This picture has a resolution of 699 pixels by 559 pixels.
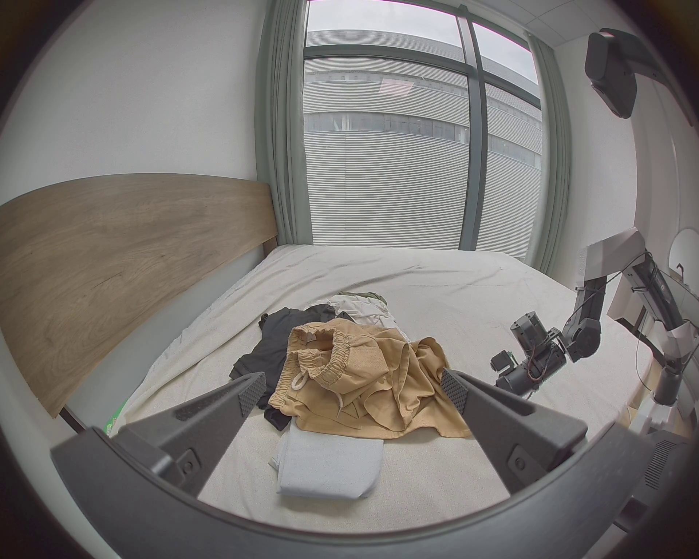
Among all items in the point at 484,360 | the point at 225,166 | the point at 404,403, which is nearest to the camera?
the point at 404,403

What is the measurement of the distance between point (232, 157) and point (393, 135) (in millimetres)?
1150

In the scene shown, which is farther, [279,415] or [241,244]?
[241,244]

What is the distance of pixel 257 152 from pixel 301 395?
1490 mm

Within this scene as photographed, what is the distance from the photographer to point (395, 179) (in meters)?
1.351

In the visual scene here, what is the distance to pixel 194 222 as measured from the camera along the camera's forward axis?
55.2cm

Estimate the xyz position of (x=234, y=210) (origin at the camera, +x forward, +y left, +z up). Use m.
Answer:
(0.815, 0.568, 0.345)

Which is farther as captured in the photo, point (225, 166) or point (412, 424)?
point (225, 166)

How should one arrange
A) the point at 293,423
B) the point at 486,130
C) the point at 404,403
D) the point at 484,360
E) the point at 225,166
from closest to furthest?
the point at 293,423 → the point at 404,403 → the point at 484,360 → the point at 225,166 → the point at 486,130

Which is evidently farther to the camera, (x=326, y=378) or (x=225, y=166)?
(x=225, y=166)

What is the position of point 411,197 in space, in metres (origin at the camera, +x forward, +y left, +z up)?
(1.402, -0.501, 0.664)

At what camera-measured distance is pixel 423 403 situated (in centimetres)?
30.3

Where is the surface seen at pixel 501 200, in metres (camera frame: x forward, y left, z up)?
(1.283, -1.314, 0.683)

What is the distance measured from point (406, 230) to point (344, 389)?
1.438 meters

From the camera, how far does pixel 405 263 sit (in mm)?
1055

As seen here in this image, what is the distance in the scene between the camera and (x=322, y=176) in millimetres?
1336

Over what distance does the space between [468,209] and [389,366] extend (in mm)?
1608

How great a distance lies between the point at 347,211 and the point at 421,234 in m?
0.649

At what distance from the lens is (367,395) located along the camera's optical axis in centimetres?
29.5

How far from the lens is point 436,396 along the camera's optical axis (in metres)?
0.308

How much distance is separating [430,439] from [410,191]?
5.066 ft

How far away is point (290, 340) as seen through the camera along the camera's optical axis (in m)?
0.407

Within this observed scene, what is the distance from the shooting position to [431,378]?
0.332 metres
